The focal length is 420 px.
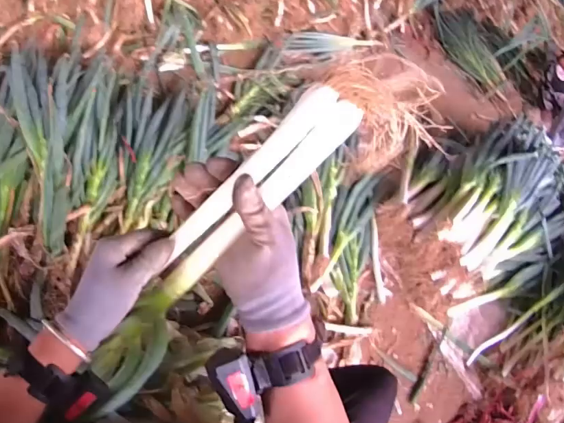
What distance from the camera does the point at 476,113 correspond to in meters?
2.00

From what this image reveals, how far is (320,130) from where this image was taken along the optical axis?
1.098ft

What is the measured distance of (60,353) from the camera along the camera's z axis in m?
0.31

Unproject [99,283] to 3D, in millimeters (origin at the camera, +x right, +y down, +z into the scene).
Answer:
(-150, 65, 331)

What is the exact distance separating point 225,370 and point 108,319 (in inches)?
4.39

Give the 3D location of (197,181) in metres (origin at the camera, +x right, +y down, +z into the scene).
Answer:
(-0.072, -0.026, 0.354)

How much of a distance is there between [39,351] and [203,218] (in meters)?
0.19

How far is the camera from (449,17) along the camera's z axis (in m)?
2.41

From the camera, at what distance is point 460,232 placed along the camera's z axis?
119.8 cm

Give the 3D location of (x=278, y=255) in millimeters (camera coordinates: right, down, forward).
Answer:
(-2, 35, 341)

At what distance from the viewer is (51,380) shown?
30.7 centimetres

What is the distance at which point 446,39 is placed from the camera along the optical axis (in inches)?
90.50

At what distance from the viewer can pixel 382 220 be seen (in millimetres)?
1269

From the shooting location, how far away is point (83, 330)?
0.33 m
